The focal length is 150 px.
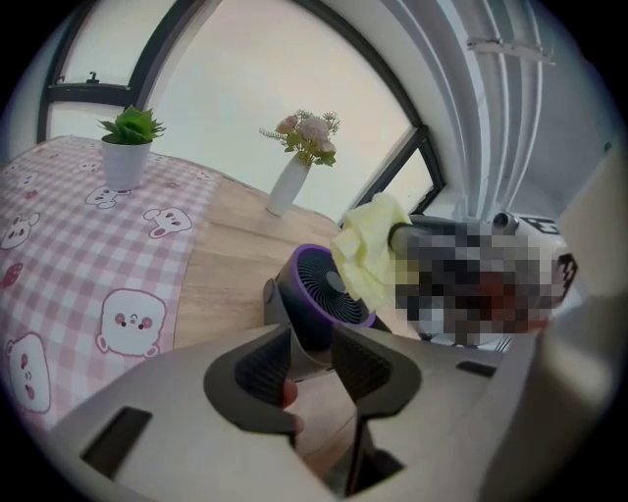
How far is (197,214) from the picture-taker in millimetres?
253

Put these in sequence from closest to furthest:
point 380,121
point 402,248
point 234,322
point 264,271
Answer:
point 402,248, point 234,322, point 264,271, point 380,121

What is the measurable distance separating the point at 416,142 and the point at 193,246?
5.149ft

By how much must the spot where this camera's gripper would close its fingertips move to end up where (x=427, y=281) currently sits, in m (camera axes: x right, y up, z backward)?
(0.079, 0.030, 0.014)

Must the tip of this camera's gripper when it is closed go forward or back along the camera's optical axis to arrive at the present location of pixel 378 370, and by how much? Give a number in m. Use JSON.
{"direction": "back", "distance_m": 0.051}

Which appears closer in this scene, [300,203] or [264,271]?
[264,271]

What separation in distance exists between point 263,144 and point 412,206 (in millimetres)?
1719

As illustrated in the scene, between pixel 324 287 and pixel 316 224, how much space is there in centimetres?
44.4

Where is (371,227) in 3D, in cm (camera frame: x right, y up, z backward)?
(3.7, 1.5, -9.1)

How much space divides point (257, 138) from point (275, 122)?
0.460ft

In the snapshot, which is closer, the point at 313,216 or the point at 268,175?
the point at 313,216

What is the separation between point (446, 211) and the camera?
4.666ft

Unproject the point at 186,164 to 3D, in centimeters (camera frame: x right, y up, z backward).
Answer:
(-42.0, 28.9, -35.9)

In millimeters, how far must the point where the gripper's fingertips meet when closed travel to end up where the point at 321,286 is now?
90

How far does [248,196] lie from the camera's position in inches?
17.40

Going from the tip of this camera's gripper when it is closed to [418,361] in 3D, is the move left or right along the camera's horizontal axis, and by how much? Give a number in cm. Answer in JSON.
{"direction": "right", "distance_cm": 3.8}

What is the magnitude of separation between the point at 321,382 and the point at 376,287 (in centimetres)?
16.1

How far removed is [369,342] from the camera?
7.4 centimetres

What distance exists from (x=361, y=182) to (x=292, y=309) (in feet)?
4.140

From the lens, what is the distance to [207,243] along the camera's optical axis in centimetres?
22.2

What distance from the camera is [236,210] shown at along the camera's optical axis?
1.136ft

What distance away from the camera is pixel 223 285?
0.190 metres

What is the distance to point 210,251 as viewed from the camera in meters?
0.216

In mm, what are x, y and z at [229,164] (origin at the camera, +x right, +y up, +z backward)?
(-508, 523, -745)

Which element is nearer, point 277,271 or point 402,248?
point 402,248

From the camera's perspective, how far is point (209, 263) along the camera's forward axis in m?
0.200

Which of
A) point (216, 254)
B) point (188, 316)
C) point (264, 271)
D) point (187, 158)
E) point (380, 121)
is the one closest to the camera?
point (188, 316)
